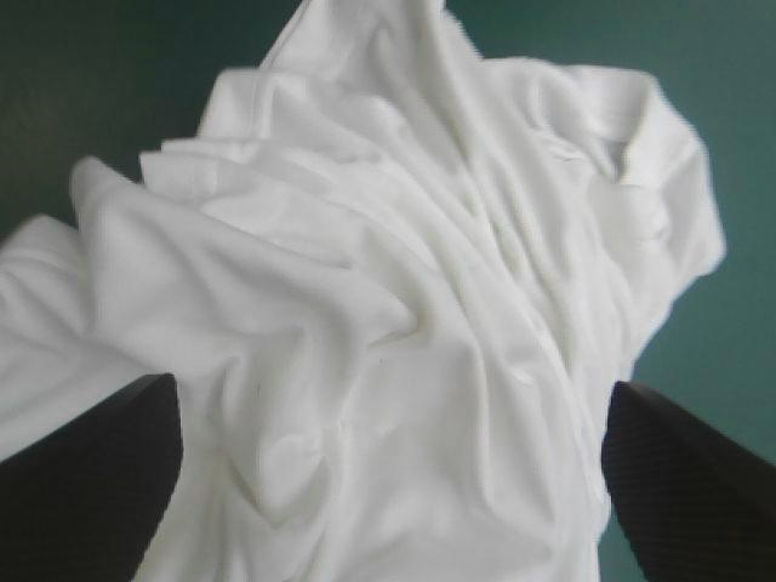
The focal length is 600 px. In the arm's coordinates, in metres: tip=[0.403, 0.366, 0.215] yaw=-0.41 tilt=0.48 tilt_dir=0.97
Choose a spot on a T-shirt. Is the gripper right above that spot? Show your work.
T-shirt: at (462, 190)
Going straight down, the gripper lands at: (370, 389)
Gap right in the image ≈ 0.032 m
Gap up in the image ≈ 0.066 m
Image right, in the arm's axes = (cos(yaw), sin(yaw)) = (cos(-0.41), sin(-0.41)) = (0.917, -0.399)
Image up, in the arm's axes = (-sin(yaw), cos(yaw)) = (0.399, 0.917)
Move = gap right × image right + gap up × image up = 0.032 × (0.917, -0.399) + 0.066 × (0.399, 0.917) = (0.056, 0.048) m
Target = tip + move = (0.403, 0.366) + (0.056, 0.048) = (0.459, 0.414) m
Distance to move = √(0.056² + 0.048²) = 0.074 m
Lined up (within 0.02 m)? 0.074 ≥ 0.02, so no
